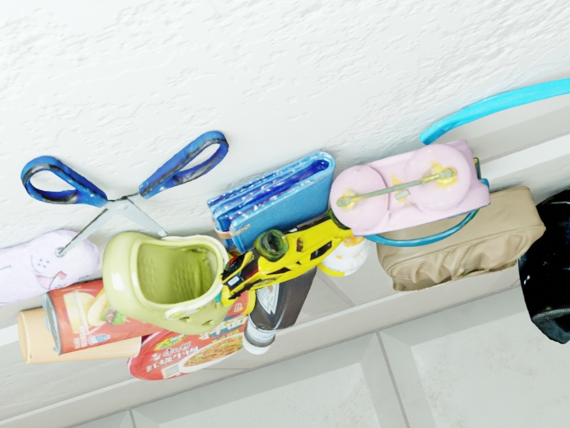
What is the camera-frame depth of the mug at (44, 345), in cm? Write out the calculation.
Edge pixels: (19, 345), (141, 337)
Actual size parallel to the image plane ≈ 13.7 cm
Apparent size = sqrt((141 - 19)^2 + (345 - 337)^2) = 122 px
Focal length ≈ 750 px
Depth = focal length * actual size / apparent size = 750 * 13.7 / 122 = 84.2 cm
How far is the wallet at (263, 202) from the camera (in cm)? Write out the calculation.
Edge pixels: (215, 229), (334, 172)
Actual size parallel to the image plane ≈ 11.2 cm
Apparent size = sqrt((334 - 215)^2 + (229 - 172)^2) = 132 px
Depth = focal length * actual size / apparent size = 750 * 11.2 / 132 = 63.6 cm
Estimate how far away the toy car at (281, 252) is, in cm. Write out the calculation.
Edge pixels: (222, 287), (361, 237)
Actual size parallel to the image plane ≈ 13.0 cm
Apparent size = sqrt((361 - 222)^2 + (287 - 237)^2) = 148 px
Depth = focal length * actual size / apparent size = 750 * 13.0 / 148 = 65.9 cm
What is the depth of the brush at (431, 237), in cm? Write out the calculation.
Edge pixels: (365, 239), (478, 158)
Actual size parallel to the image plane ≈ 13.5 cm
Apparent size = sqrt((478 - 365)^2 + (239 - 158)^2) = 139 px
Depth = focal length * actual size / apparent size = 750 * 13.5 / 139 = 72.8 cm
